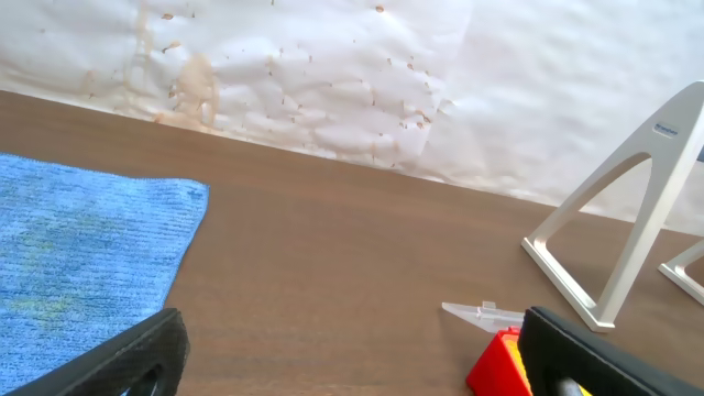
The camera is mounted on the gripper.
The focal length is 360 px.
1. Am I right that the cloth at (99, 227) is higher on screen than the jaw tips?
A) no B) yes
B
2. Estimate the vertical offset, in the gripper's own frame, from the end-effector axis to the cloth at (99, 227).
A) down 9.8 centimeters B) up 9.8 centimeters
A
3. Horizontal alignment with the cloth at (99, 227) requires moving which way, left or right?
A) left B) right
A
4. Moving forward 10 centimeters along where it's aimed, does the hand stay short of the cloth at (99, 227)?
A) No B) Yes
B
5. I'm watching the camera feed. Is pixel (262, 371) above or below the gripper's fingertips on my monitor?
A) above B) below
B
